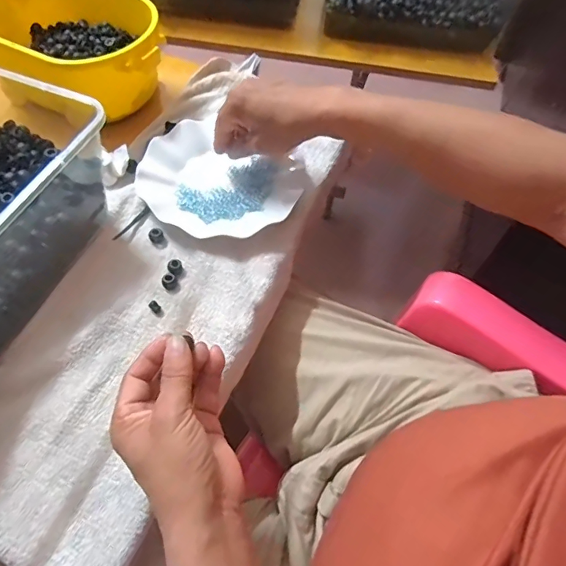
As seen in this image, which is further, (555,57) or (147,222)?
(555,57)

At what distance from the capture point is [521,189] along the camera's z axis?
417 millimetres

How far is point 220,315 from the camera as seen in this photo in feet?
1.464

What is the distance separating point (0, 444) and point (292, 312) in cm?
31.8

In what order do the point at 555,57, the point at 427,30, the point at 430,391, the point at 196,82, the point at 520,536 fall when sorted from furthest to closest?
the point at 555,57
the point at 427,30
the point at 196,82
the point at 430,391
the point at 520,536

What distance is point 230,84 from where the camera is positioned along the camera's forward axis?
63.3cm

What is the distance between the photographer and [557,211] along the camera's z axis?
41.1cm

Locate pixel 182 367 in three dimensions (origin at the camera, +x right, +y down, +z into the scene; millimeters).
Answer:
(-73, 60, 331)

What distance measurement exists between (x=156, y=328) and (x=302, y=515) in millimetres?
211

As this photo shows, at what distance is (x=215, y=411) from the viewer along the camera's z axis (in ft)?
1.201

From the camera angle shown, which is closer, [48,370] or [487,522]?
[487,522]

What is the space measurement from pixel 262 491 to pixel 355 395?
17.9 cm

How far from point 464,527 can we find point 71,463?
0.288 metres

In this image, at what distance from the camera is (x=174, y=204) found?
0.500 metres

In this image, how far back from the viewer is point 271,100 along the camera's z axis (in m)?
0.444

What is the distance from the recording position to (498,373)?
1.564 ft

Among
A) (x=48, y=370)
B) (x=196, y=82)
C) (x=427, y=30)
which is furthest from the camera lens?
(x=427, y=30)

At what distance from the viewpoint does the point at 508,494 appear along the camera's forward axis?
0.289m

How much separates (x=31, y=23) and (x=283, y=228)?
471mm

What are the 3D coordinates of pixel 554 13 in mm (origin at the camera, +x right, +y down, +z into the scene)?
(630, -631, 1124)

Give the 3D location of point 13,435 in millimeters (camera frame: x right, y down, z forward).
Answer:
(-226, 128, 374)

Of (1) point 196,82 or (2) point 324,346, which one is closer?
(2) point 324,346

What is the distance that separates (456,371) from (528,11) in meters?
1.078
